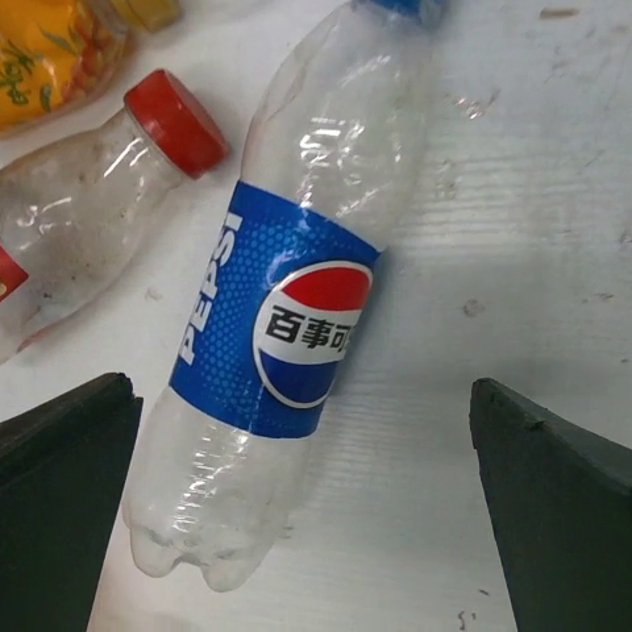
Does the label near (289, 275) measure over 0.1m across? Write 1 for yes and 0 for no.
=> 0
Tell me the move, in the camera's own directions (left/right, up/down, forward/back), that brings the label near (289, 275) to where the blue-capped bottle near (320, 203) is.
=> 0.010m to the right, then 0.024m up, then 0.007m forward
